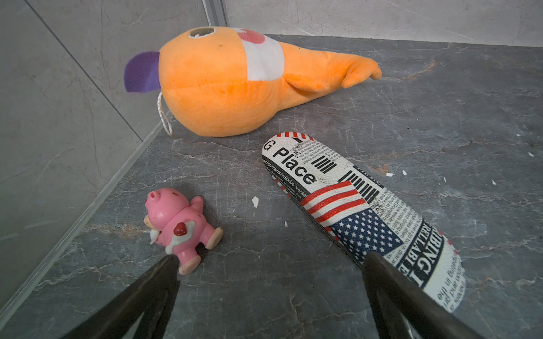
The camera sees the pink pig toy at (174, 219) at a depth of 14 centimeters.
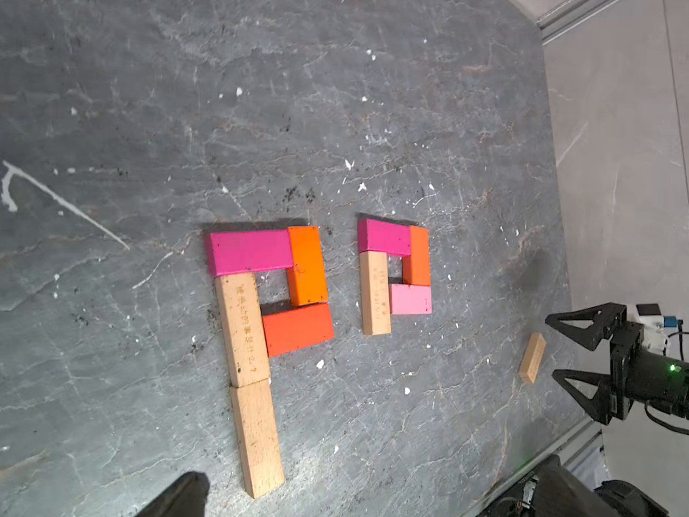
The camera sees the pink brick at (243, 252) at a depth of 26 centimeters.
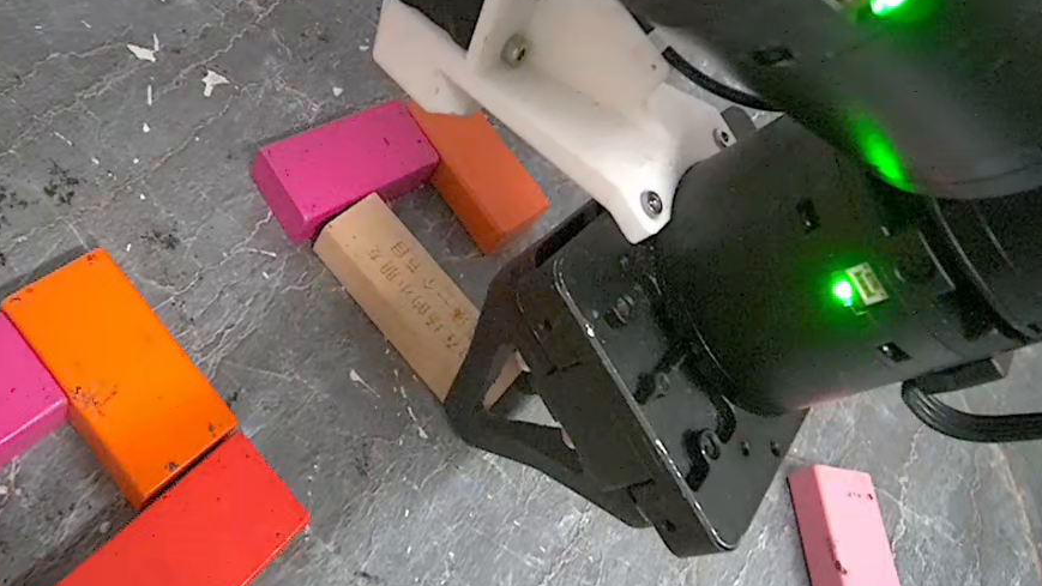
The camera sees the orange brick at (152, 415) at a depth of 20 centimeters.
